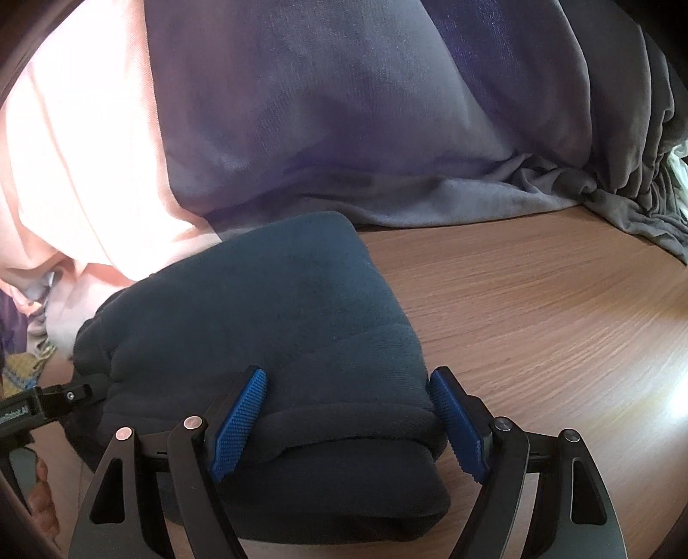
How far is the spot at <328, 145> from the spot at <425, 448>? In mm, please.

They're about 220mm apart.

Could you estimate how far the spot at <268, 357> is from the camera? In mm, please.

Somewhere near 121mm.

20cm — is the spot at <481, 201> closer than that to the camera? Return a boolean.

false

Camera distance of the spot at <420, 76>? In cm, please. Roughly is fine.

Around 13cm.

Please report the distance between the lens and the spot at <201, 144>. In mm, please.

I'd say 170mm.

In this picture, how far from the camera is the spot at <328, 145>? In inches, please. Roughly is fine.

Somewhere near 8in.

